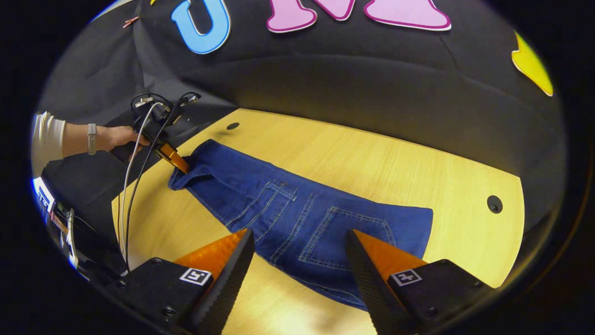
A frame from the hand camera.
### How much farther than the point at (350, 72) is the point at (227, 174) from the camera? Tell me briefly.
It's 9.4 cm farther away.

### Camera-to-point at (196, 190) range? Tell me briefly.
Roughly 40.9 cm.

### Estimate how far from the lens the point at (260, 185) is. Tell me briefly.
Looks like 38.6 cm.

### Say how far the point at (198, 105) is from the point at (196, 190). Tell me briefly.
57.9 cm or so.

### Which has the larger distance to the camera, the point at (284, 39) or the point at (198, 105)? Tell me briefly.
That's the point at (198, 105).

